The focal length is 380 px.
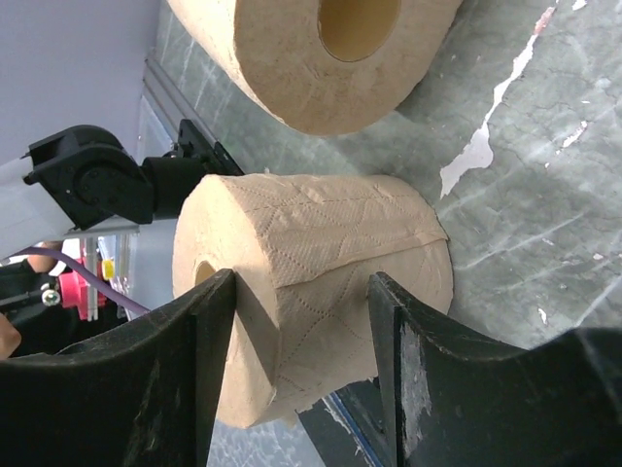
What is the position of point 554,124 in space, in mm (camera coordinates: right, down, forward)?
(93, -42, 150)

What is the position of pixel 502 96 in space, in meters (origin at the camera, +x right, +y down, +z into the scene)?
(0.080, -0.058, 0.165)

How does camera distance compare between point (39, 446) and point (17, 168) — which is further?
point (17, 168)

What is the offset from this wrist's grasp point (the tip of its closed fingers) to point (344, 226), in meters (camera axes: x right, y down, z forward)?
(0.014, -0.019, 0.004)

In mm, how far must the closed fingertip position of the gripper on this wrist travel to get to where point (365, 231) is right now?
30

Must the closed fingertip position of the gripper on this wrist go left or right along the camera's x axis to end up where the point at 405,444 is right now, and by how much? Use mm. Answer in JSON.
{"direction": "right", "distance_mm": 24}

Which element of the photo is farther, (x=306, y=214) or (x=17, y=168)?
(x=17, y=168)

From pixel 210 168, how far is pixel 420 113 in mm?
246

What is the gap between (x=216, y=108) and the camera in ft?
1.302

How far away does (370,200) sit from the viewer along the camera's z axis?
174mm

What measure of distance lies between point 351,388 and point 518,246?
15.1cm

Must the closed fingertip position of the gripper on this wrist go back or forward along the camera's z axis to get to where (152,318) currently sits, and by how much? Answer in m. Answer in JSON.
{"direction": "back", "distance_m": 0.057}

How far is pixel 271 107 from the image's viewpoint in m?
0.161

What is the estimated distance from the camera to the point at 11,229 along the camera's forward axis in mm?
293

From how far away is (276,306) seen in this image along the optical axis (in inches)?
4.87

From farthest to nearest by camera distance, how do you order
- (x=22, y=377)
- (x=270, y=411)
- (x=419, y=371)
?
(x=270, y=411), (x=419, y=371), (x=22, y=377)

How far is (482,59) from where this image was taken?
17.0 centimetres

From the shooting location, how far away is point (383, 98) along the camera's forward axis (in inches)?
7.48

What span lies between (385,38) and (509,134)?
0.226 feet

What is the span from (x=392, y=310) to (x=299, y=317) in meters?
0.038

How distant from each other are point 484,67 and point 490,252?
83mm

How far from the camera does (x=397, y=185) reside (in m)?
0.199

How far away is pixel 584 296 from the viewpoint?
14.6 cm

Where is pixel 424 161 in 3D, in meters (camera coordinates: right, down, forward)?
(0.055, -0.036, 0.200)

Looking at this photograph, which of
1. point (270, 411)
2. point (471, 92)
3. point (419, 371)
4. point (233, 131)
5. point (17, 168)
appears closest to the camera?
point (419, 371)

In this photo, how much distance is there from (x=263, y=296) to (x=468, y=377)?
8.4cm
